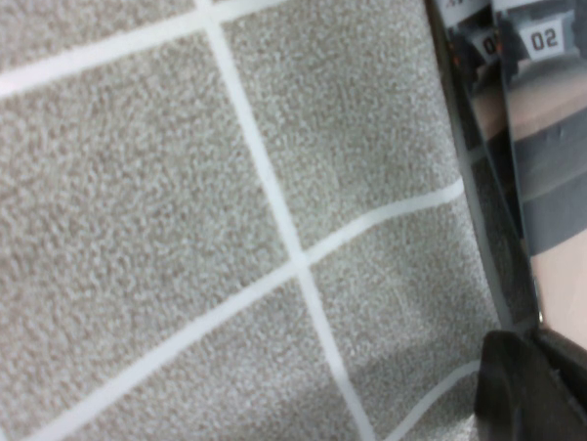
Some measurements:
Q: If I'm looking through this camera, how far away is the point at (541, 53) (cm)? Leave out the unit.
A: 10.0
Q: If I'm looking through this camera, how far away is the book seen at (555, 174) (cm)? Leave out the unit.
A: 10.8
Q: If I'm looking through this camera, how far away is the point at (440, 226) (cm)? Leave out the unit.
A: 10.7
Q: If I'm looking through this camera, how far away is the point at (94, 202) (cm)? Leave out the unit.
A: 7.3
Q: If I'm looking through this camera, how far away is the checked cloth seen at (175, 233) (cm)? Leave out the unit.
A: 7.9
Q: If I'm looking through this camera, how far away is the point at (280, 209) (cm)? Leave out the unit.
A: 8.9
